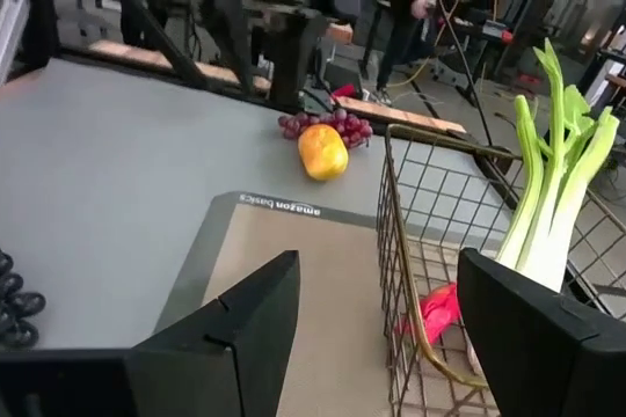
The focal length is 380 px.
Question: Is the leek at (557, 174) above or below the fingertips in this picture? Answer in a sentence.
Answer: In the picture, the leek at (557, 174) is above the fingertips.

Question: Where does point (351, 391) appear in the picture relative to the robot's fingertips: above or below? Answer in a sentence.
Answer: Point (351, 391) appears below the robot's fingertips in the picture.

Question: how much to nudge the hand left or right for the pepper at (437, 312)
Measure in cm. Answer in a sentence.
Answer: The side-to-side move that centers the gripper on the pepper at (437, 312) is 5.9 centimeters to the right.

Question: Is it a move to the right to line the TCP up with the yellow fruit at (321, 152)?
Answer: No

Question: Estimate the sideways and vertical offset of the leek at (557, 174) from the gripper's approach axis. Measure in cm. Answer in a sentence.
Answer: In the tool frame, pointing the fingers straight at the leek at (557, 174) calls for a shift of 19.1 centimeters to the right and 4.4 centimeters down.

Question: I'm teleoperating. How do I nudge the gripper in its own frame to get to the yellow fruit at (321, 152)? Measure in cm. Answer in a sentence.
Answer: In the end effector's own frame, reaching the yellow fruit at (321, 152) takes a move of 5.0 centimeters to the left, 4.9 centimeters down and 37.8 centimeters forward.

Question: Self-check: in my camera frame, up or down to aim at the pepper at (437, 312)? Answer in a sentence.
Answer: For pointing at the pepper at (437, 312), the required shift in the wrist image is down.

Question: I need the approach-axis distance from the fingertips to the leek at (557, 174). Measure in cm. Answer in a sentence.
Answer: In the gripper's forward direction, the gap from the tips to the leek at (557, 174) measures 26.1 centimeters.

